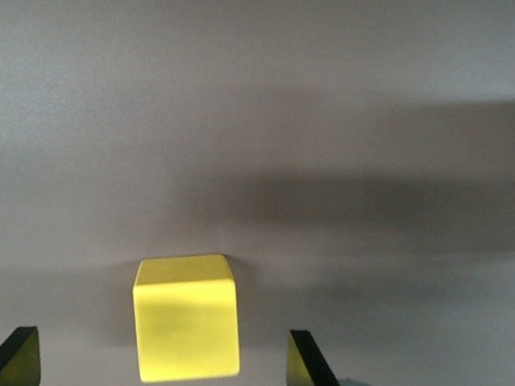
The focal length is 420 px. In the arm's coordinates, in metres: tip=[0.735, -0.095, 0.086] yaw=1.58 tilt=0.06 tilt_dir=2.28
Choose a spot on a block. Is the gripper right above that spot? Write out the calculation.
Block: pixel (185, 316)
Going straight down, the gripper lands at: (168, 302)
Gap right in the picture ≈ 0.009 m
Gap up in the picture ≈ -0.008 m
Picture right, in the arm's axes = (cos(yaw), sin(yaw)) = (cos(1.58), sin(1.58)) = (-0.009, 1.000)
Picture up, in the arm's axes = (-sin(yaw), cos(yaw)) = (-1.000, -0.009)
Move = gap right * picture right + gap up * picture up = 0.009 * (-0.009, 1.000) + (-0.008) * (-1.000, -0.009) = (0.008, 0.009) m
New position = tip + move = (0.735, -0.095) + (0.008, 0.009) = (0.743, -0.086) m
Distance to move = sqrt(0.008^2 + 0.009^2) = 0.012 m
Lined up (within 0.02 m)? 0.012 < 0.02, so yes
